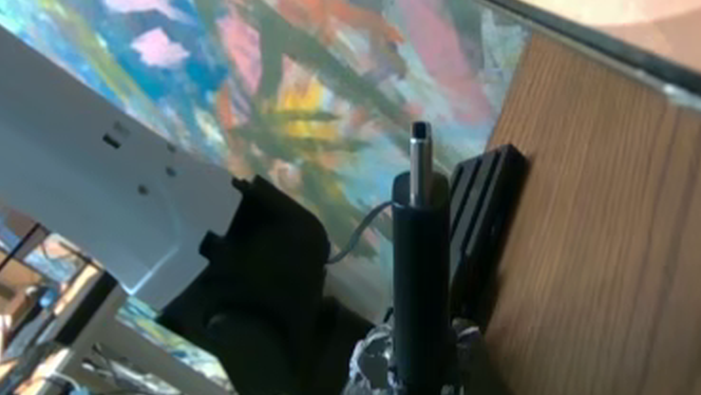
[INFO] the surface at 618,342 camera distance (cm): 29.6
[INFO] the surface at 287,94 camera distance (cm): 118.1
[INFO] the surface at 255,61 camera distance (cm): 114.5
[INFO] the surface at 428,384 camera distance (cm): 8.3
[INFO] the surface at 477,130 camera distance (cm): 102.5
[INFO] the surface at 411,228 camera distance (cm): 7.9
